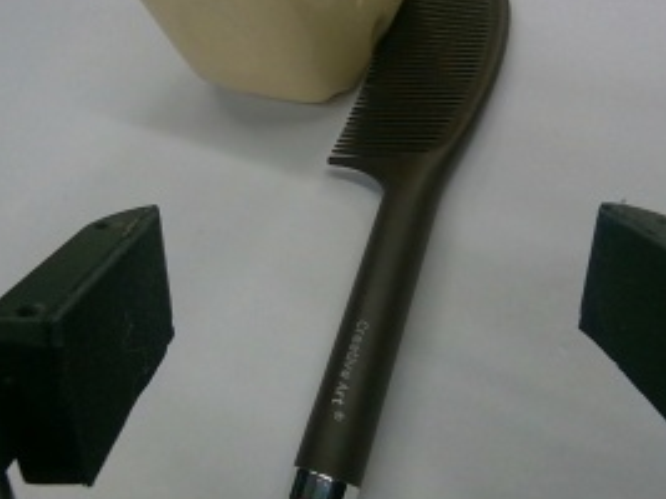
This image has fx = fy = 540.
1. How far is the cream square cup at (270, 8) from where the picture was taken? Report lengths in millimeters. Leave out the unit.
174
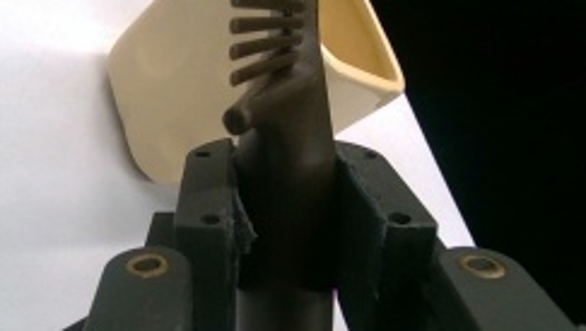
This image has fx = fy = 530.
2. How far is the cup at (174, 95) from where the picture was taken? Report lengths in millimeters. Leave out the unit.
222
